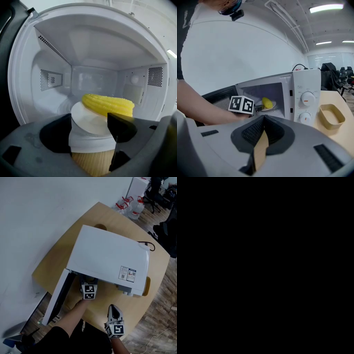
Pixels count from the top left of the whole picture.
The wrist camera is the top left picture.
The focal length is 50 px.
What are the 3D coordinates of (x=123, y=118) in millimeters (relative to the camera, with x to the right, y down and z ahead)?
(44, 38, 53)

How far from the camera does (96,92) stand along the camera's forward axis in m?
0.328

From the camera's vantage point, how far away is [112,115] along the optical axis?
0.236 ft

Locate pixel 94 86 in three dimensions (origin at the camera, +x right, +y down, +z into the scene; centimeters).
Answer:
(4.0, -1.4, 32.0)

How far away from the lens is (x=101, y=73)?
1.001 feet

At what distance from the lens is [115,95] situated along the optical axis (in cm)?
31.6

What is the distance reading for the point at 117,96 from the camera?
291mm

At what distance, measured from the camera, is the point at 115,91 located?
0.321m

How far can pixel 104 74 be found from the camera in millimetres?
306

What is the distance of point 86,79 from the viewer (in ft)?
1.016
